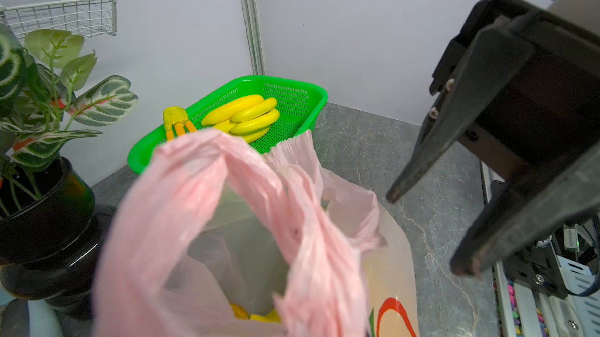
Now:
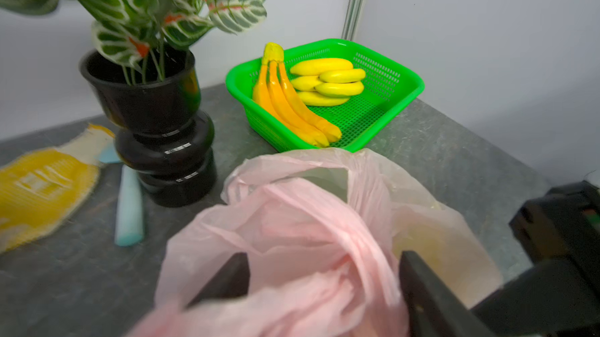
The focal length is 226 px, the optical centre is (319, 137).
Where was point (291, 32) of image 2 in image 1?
[198, 83]
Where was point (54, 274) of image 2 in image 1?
out of view
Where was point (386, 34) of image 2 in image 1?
[289, 56]
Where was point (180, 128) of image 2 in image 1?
[80, 233]
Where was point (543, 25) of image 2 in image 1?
[399, 19]
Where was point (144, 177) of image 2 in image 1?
[53, 301]
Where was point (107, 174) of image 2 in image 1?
[11, 316]
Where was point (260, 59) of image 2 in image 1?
[163, 126]
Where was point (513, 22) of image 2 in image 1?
[378, 21]
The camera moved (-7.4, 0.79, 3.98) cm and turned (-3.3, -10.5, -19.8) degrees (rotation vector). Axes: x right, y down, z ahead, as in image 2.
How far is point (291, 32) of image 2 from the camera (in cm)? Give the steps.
Same point in image 1: (198, 83)
Lens distortion: small, but non-square pixels can throw off triangulation
Estimated depth ~ 64.5 cm
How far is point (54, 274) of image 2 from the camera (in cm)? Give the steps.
Same point in image 1: out of view, so can't triangulate
Estimated depth ~ 23.7 cm
